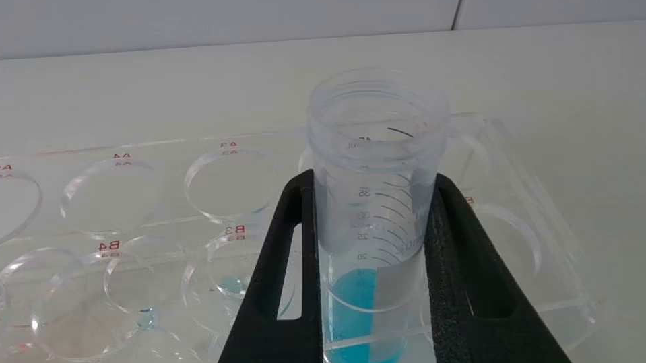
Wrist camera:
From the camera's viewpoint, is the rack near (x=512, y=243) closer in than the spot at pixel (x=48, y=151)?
Yes.
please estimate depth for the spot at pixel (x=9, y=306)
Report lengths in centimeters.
18.9 cm.
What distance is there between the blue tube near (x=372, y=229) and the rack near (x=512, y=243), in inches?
5.6 in.
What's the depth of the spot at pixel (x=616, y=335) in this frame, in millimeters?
192 mm.
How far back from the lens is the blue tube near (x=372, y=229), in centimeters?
10.9 cm.
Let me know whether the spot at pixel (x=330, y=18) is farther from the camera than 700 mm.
No.
